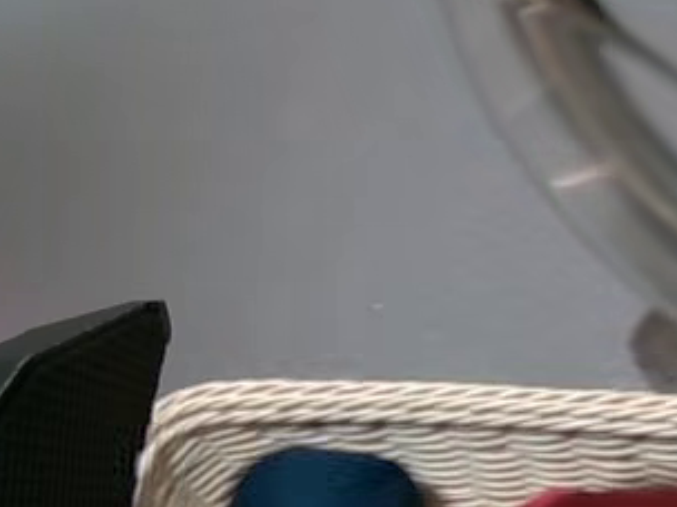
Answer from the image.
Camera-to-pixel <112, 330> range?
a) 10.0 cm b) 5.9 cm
a)

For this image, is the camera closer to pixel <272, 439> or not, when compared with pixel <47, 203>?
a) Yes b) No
a)

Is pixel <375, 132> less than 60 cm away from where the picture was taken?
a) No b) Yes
a)

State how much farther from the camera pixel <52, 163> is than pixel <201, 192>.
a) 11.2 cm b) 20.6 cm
b)

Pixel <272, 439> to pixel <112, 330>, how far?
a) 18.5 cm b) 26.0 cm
b)

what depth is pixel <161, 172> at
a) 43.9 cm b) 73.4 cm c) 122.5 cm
c)

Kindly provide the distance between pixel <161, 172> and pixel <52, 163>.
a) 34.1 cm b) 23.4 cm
b)

